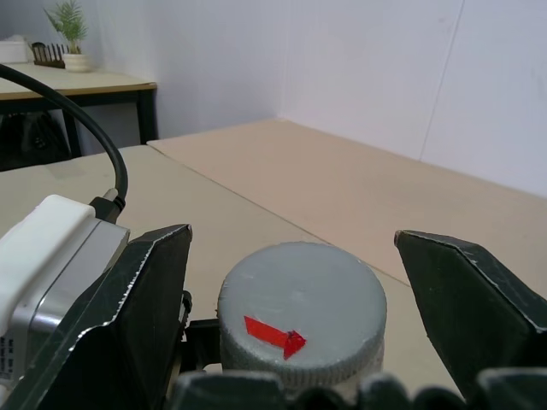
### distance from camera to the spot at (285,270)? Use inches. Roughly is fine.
Somewhere near 3 inches.

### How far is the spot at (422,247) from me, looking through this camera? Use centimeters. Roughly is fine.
About 9 centimeters from the camera.

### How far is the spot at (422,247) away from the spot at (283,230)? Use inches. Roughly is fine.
My estimate is 13 inches.

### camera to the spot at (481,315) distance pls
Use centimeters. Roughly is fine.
That's 7 centimeters.

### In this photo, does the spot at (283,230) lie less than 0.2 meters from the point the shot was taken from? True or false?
False

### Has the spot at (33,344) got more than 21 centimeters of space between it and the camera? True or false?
False

